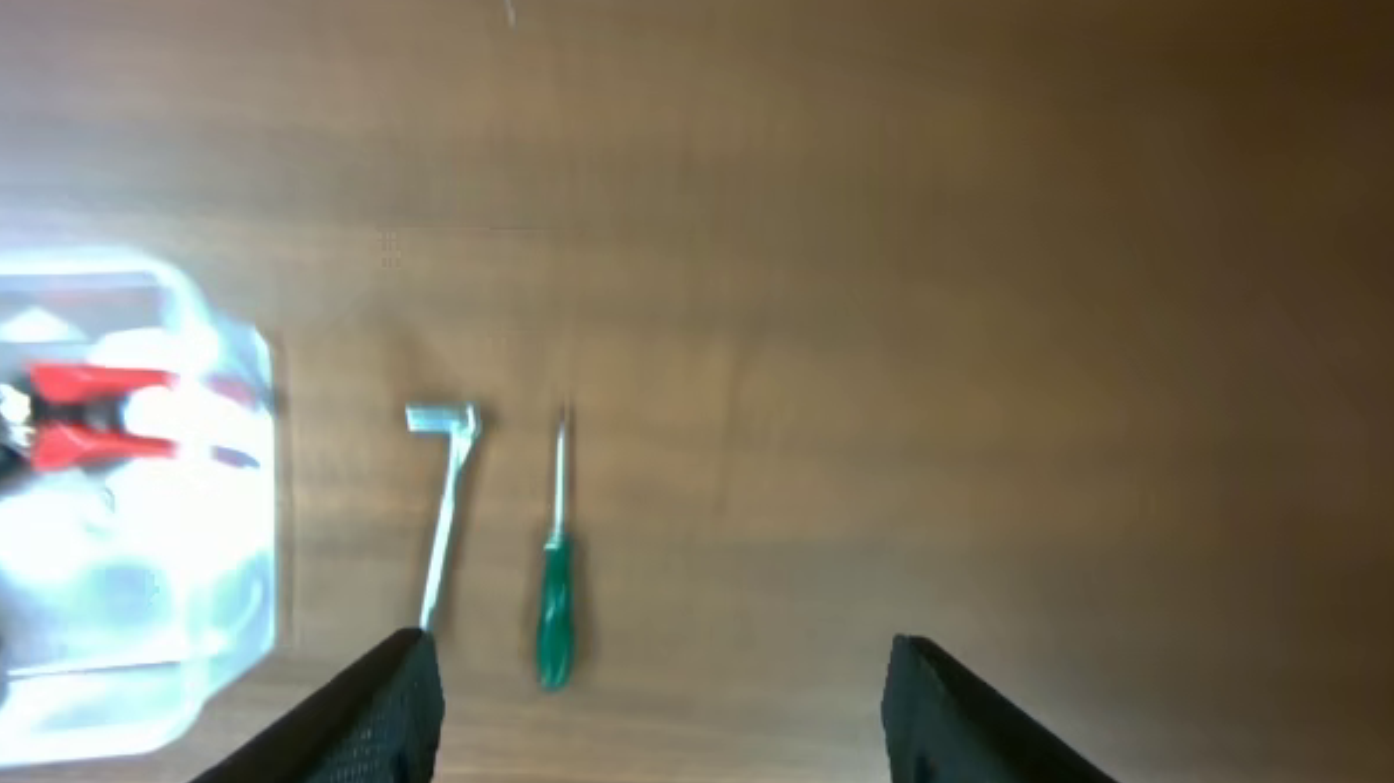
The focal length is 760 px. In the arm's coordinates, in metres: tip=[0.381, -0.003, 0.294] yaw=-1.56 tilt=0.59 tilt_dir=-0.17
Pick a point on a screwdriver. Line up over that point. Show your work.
Screwdriver: pixel (556, 615)
Spot straight below the gripper: (595, 544)
Gap right in the image ≈ -0.018 m
Gap up in the image ≈ -0.033 m
Image right, in the arm's axes = (cos(yaw), sin(yaw)) = (cos(-1.56), sin(-1.56)) = (0.011, -1.000)
Image up, in the arm's axes = (-sin(yaw), cos(yaw)) = (1.000, 0.011)
Move = gap right × image right + gap up × image up = -0.018 × (0.011, -1.000) + (-0.033) × (1.000, 0.011) = (-0.033, 0.018) m
New position = tip + move = (0.381, -0.003) + (-0.033, 0.018) = (0.348, 0.015) m
Length of the move = √((-0.033)² + 0.018²) = 0.038 m
Lined up before moving (within 0.02 m)? 0.038 ≥ 0.02, so no
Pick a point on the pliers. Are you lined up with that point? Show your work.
Pliers: pixel (36, 423)
Spot straight below the gripper: (595, 544)
Gap right in the image ≈ -0.267 m
Gap up in the image ≈ 0.056 m
Image right, in the arm's axes = (cos(yaw), sin(yaw)) = (cos(-1.56), sin(-1.56)) = (0.011, -1.000)
Image up, in the arm's axes = (-sin(yaw), cos(yaw)) = (1.000, 0.011)
Move = gap right × image right + gap up × image up = -0.267 × (0.011, -1.000) + 0.056 × (1.000, 0.011) = (0.053, 0.268) m
New position = tip + move = (0.381, -0.003) + (0.053, 0.268) = (0.434, 0.265) m
Length of the move = √(0.053² + 0.268²) = 0.273 m
Lined up (within 0.02 m)? 0.273 ≥ 0.02, so no
